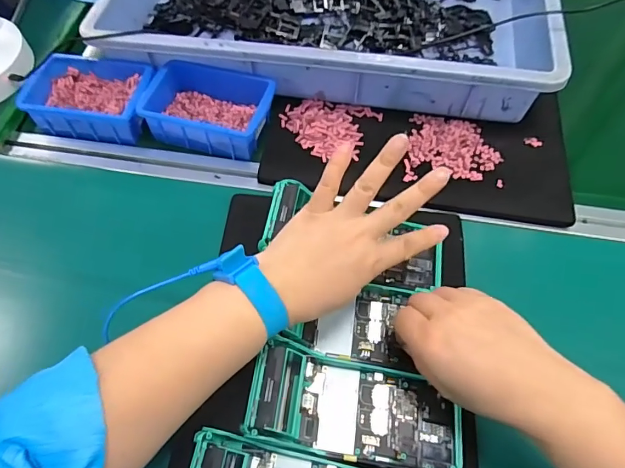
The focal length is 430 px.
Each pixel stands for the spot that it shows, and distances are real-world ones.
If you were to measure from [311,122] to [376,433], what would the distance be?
350 mm

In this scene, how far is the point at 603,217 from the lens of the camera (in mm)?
517

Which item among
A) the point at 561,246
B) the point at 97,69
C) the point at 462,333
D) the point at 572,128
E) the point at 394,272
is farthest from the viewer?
the point at 572,128

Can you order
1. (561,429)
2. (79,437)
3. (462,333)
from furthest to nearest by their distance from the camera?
(462,333)
(561,429)
(79,437)

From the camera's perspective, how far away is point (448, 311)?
330 mm

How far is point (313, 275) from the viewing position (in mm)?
323

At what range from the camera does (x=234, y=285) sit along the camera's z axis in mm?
296

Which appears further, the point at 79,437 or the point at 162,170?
the point at 162,170

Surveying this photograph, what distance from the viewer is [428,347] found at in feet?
1.045

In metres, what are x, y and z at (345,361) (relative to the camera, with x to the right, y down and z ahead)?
(0.027, 0.110, 0.373)

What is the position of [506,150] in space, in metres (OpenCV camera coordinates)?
(0.220, -0.095, 0.524)

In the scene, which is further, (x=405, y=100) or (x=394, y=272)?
(x=405, y=100)

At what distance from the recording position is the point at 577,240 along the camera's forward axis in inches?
23.58

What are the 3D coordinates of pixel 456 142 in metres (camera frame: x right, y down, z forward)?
(0.165, -0.106, 0.526)

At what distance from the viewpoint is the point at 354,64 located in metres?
0.494

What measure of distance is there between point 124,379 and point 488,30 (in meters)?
0.622

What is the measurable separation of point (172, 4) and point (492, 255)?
596 millimetres

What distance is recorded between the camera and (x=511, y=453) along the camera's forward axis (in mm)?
361

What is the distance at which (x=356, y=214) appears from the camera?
1.157 feet

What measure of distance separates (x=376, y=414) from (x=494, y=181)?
11.51 inches

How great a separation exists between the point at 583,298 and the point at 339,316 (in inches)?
14.74

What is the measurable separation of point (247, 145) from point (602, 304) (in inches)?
19.01

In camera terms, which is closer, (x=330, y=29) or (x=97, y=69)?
(x=97, y=69)
